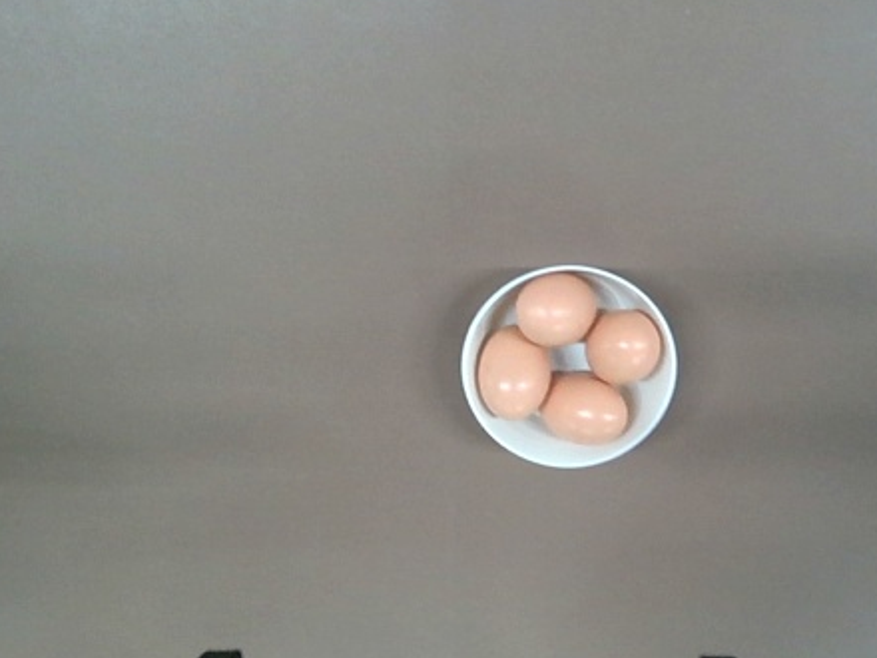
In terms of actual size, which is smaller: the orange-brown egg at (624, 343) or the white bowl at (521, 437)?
the orange-brown egg
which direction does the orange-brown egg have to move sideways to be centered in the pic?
left
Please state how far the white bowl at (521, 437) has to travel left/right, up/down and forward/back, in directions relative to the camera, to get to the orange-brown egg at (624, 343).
right: 2.3 in, then up: 2.1 in, then back: 1.3 in
